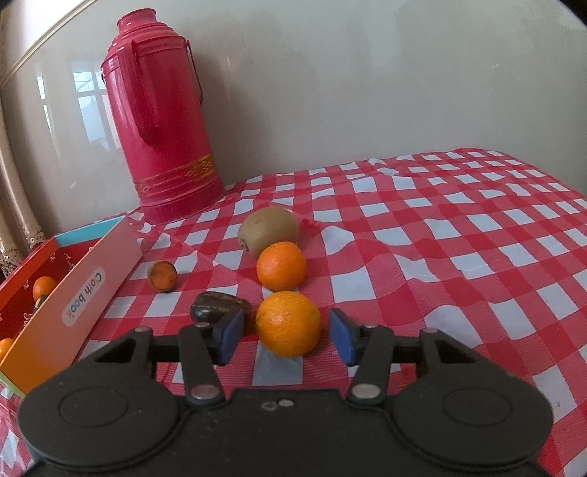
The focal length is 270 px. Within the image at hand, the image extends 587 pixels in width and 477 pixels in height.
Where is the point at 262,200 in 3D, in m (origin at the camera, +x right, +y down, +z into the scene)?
(-0.033, -0.069, 0.381)

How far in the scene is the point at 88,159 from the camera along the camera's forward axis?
0.492 metres

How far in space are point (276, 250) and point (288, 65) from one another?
386 millimetres

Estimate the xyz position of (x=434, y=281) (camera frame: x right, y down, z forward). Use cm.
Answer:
(10.6, 2.3, 17.4)

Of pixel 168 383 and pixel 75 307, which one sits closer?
pixel 168 383

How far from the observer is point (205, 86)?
1.399 ft

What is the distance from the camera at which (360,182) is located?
349mm

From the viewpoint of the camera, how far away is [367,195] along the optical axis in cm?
32.9

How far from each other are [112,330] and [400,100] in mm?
559

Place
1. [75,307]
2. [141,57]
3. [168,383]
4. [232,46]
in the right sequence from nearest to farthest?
[168,383] < [75,307] < [141,57] < [232,46]

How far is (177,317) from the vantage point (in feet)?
0.683

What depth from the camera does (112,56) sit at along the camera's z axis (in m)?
0.260

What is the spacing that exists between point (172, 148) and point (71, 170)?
402mm

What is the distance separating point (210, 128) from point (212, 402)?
50.7 centimetres

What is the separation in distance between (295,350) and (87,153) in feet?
2.110

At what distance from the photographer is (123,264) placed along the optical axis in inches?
10.72

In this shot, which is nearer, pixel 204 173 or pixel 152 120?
pixel 152 120

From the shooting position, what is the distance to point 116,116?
1.051 feet

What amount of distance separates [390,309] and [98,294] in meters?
0.262

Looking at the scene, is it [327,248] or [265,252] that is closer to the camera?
[265,252]

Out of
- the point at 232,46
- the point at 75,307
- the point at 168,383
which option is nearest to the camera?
the point at 168,383

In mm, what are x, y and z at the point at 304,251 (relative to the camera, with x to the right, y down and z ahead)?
(18, 2, 256)

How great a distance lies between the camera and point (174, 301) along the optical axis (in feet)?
0.744
